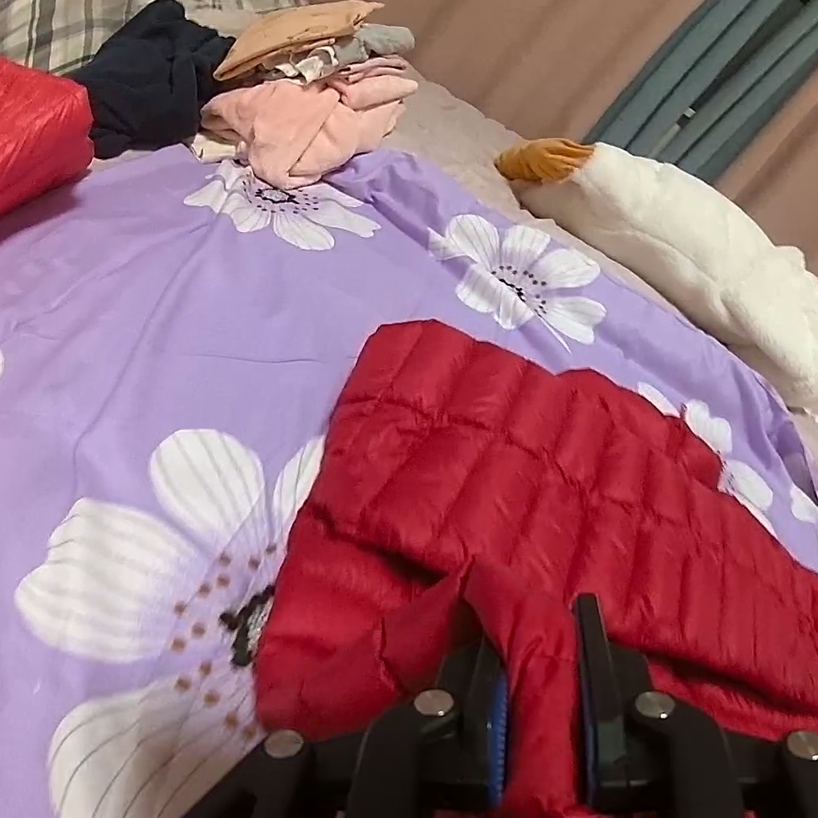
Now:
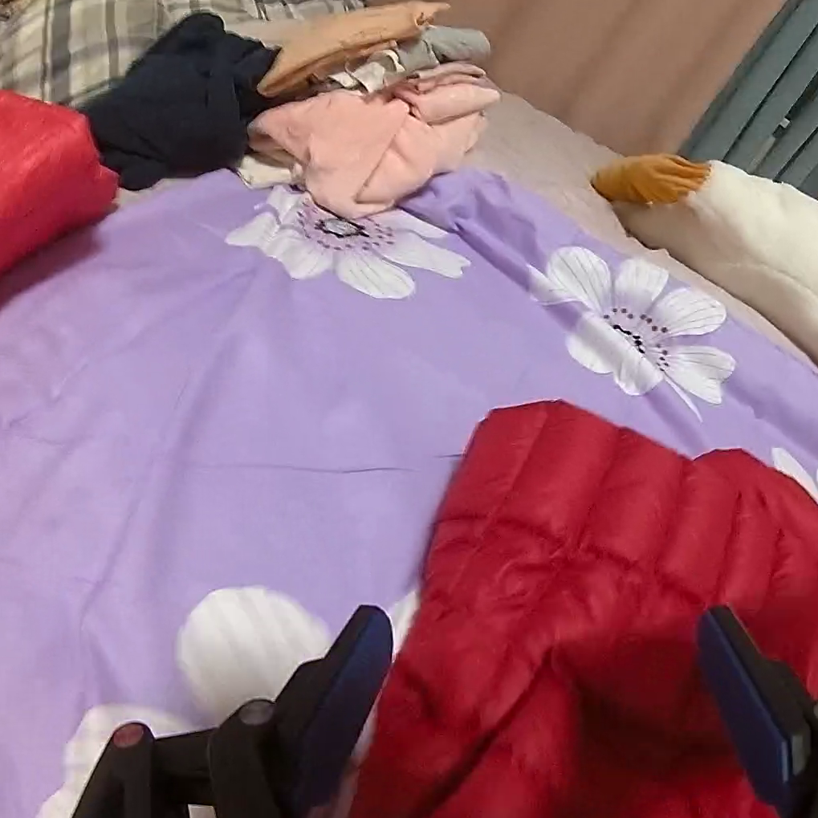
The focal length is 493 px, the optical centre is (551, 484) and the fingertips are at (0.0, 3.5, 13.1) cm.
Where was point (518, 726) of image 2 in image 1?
[397, 535]
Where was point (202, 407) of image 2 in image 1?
[174, 313]
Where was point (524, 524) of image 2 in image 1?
[403, 402]
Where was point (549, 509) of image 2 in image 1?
[421, 392]
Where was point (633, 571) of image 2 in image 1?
[483, 431]
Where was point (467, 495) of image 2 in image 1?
[361, 384]
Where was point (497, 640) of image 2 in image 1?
[381, 476]
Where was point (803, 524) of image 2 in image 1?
[642, 423]
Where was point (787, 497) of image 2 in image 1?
[629, 404]
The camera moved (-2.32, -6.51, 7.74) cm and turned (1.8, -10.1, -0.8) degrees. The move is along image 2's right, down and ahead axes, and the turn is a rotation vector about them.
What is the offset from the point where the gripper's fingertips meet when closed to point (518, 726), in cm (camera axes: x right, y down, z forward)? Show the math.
In image 1: (397, 535)
Lens distortion: too large to triangulate
Depth ≈ 14.6 cm
Right of the camera ≈ -1.1 cm
Down from the camera ≈ 7.9 cm
Offset = (right, down, depth) − fingertips = (-1.1, 7.9, 14.6) − (0.0, 3.5, 13.1) = (-1.1, 4.4, 1.5) cm
Between the fingers? no
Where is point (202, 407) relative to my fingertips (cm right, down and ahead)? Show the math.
In image 1: (174, 313)
Lens distortion: too large to triangulate
Depth ≈ 19.7 cm
Right of the camera ≈ -17.3 cm
Down from the camera ≈ -3.8 cm
Offset = (right, down, depth) − fingertips = (-17.3, -3.8, 19.7) − (0.0, 3.5, 13.1) = (-17.3, -7.3, 6.6) cm
Between the fingers? no
